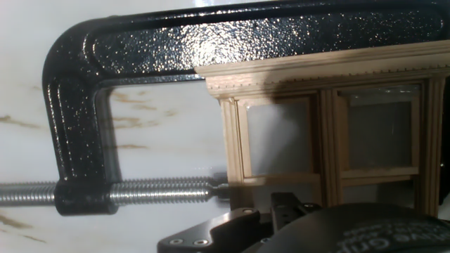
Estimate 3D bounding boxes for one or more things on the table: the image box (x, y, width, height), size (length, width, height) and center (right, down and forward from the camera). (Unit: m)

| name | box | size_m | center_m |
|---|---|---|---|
| wooden miniature window | [336, 84, 85, 101] | [0.063, 0.050, 0.016] | [0.099, 0.005, 0.211] |
| wooden miniature window | [236, 92, 86, 113] | [0.074, 0.052, 0.016] | [0.037, 0.015, 0.220] |

